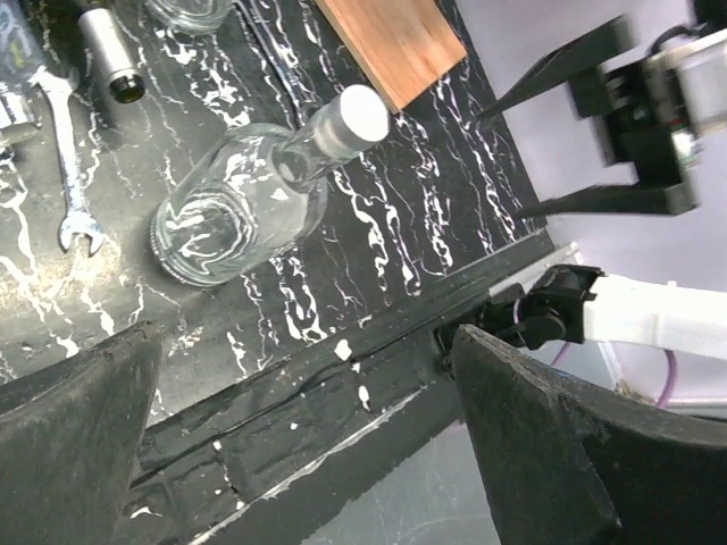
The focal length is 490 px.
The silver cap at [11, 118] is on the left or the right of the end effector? left
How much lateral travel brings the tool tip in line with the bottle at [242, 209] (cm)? 4.5 cm to the left
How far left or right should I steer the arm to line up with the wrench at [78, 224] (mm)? 187 mm to the left
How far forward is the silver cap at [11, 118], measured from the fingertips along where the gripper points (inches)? 8.7 in
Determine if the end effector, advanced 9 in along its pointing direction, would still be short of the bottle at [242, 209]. no
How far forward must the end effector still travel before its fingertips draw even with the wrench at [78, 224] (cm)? 20.4 cm
